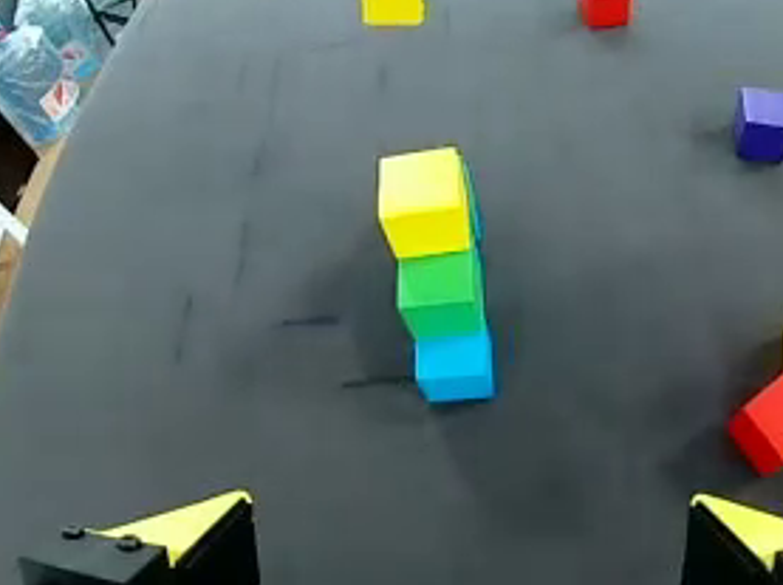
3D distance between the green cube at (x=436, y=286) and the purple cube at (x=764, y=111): 212 millimetres
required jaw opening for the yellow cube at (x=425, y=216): 33 millimetres
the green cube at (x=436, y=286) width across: 33 millimetres
